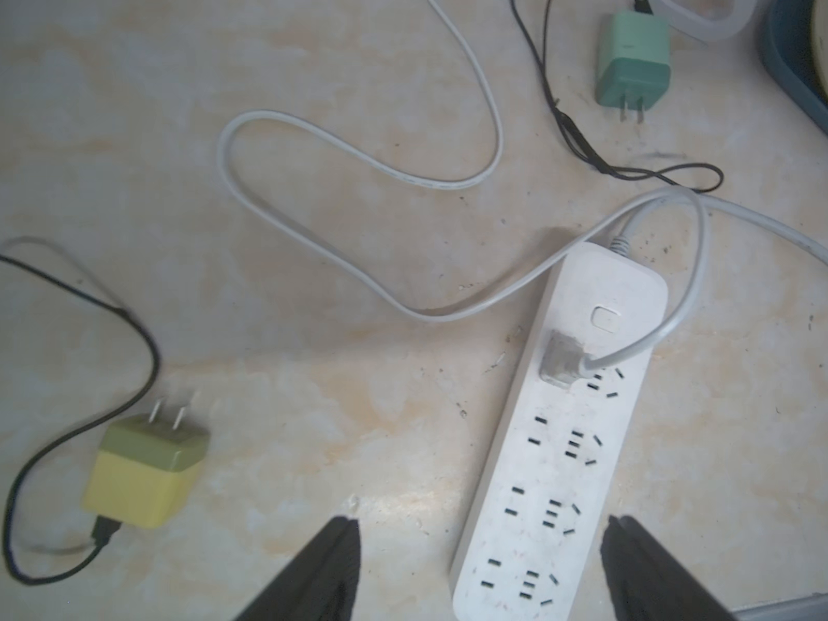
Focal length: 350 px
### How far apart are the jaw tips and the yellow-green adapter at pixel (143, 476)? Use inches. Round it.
7 inches

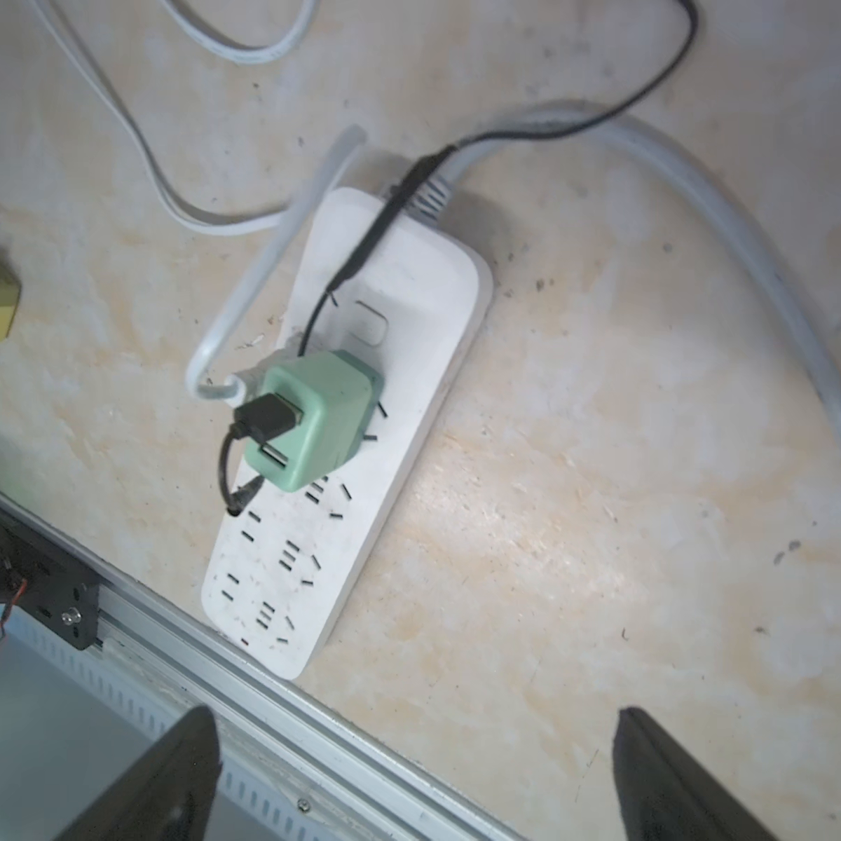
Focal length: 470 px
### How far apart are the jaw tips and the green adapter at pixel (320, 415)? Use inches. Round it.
4 inches

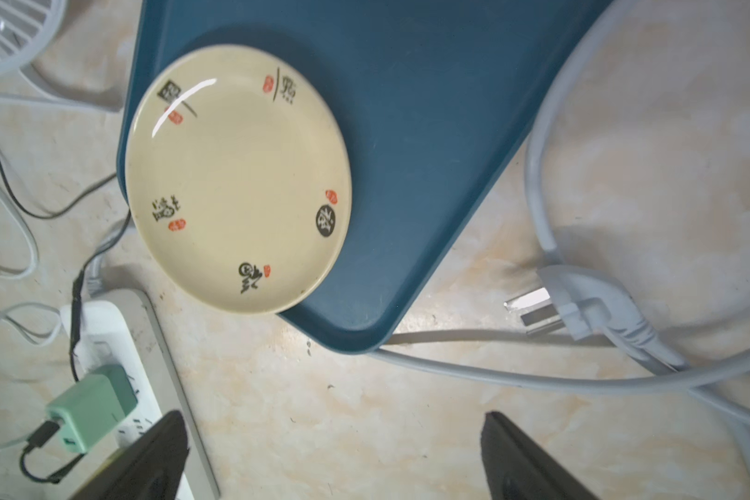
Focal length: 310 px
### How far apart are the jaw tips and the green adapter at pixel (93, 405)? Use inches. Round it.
10 inches

